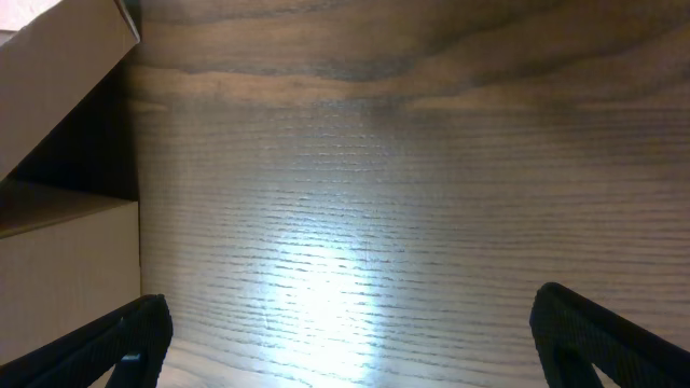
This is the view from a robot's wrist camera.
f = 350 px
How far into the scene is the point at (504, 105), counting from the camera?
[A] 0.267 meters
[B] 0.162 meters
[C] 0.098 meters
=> B
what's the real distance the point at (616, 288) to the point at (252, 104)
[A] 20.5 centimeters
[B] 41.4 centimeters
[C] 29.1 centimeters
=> A
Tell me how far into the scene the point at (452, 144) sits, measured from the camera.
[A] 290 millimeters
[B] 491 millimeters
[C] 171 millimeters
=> C
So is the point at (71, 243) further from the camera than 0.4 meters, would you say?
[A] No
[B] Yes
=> A
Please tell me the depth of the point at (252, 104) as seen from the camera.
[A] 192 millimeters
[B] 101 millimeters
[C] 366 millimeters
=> A
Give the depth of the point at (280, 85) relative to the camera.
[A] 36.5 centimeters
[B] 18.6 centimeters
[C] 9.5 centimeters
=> B
